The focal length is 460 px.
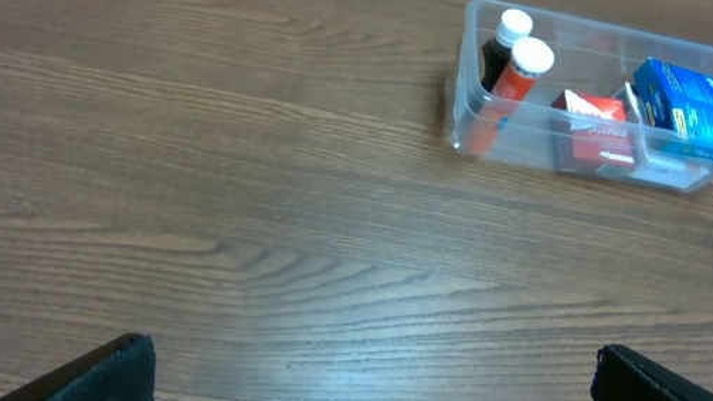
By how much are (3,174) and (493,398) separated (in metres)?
0.449

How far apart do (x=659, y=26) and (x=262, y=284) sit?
649 millimetres

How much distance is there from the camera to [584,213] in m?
0.467

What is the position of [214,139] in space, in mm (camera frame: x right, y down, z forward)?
(-134, -58, 442)

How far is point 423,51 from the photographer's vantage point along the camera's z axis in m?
0.538

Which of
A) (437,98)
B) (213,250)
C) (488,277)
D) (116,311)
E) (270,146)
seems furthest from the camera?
(437,98)

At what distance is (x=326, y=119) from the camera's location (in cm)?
47.2

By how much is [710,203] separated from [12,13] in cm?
77.2

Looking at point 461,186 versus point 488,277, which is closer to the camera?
point 488,277

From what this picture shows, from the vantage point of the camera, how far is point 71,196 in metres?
0.396

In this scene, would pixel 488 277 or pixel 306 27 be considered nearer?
pixel 488 277

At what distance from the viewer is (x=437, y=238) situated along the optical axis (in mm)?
429

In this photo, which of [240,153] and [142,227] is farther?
[240,153]

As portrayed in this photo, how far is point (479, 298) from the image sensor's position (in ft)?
1.338

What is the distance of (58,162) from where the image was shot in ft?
1.341

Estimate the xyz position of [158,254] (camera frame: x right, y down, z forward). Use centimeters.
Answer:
(-16.3, 4.4, 38.4)

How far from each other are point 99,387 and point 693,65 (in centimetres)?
60.2

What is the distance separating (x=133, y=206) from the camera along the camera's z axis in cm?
40.0

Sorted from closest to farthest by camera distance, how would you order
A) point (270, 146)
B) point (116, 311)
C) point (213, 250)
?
point (116, 311) → point (213, 250) → point (270, 146)

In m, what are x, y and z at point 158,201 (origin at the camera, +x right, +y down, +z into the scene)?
(-0.172, 0.001, 0.405)

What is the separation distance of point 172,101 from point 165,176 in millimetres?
85

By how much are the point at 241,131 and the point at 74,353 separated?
0.755 ft

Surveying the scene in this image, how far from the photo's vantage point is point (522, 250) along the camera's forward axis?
43.7cm
